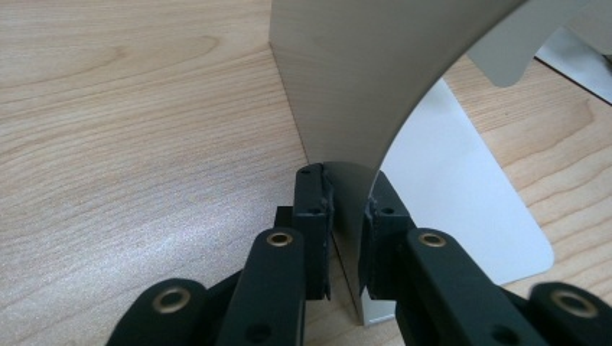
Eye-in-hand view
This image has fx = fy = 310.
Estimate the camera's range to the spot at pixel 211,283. The distance from the camera to the spot at pixel 211,283 is 9.5 centimeters.
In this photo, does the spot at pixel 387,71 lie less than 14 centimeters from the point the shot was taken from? yes
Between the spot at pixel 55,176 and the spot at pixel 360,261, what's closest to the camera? Looking at the spot at pixel 55,176 and the spot at pixel 360,261, what sits nearer the lens is the spot at pixel 360,261.
